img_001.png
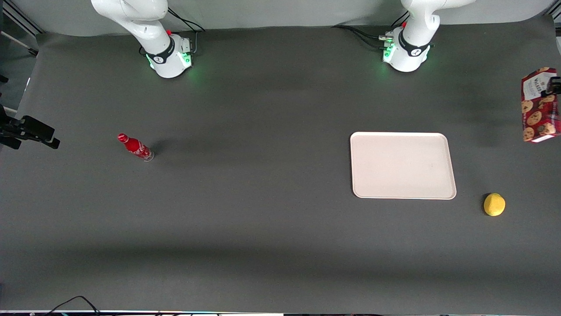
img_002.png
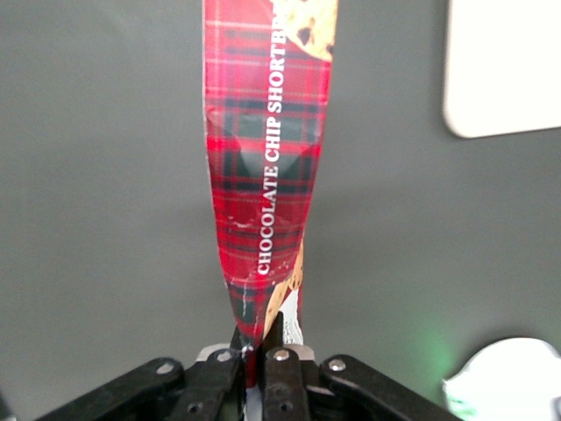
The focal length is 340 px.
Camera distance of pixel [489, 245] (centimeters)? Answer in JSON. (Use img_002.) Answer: {"result_cm": 41.3}
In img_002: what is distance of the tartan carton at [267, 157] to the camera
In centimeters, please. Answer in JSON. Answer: {"result_cm": 9.6}
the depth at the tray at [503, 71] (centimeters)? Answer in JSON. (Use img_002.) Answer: {"result_cm": 34.5}
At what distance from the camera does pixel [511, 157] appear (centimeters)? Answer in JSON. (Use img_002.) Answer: {"result_cm": 37.8}
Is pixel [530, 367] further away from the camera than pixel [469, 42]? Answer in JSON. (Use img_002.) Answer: {"result": true}
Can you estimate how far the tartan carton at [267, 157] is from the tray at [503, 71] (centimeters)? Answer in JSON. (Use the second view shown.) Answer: {"result_cm": 36.3}
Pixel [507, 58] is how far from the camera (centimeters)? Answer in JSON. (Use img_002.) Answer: {"result_cm": 34.1}
